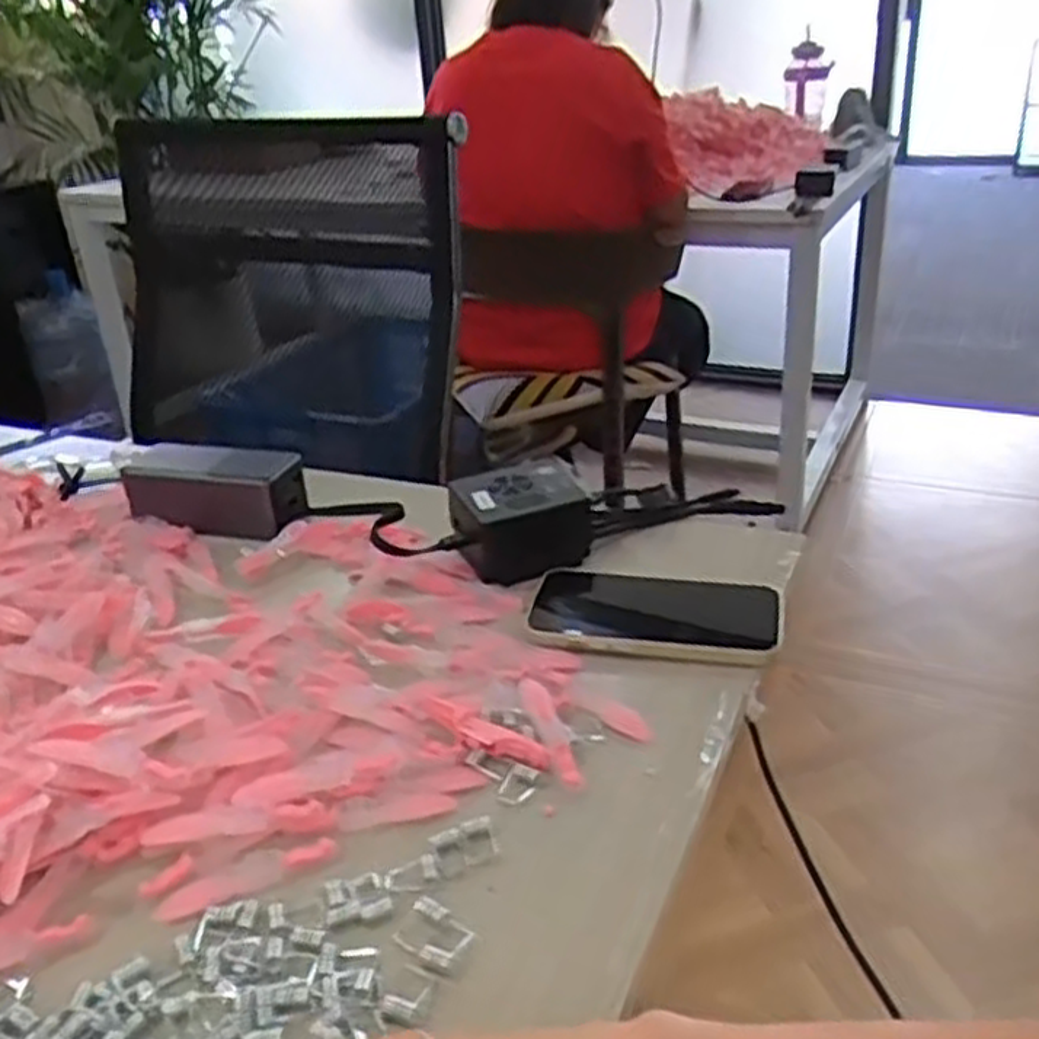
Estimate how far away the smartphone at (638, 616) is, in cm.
58.3
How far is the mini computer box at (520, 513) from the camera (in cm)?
65.5
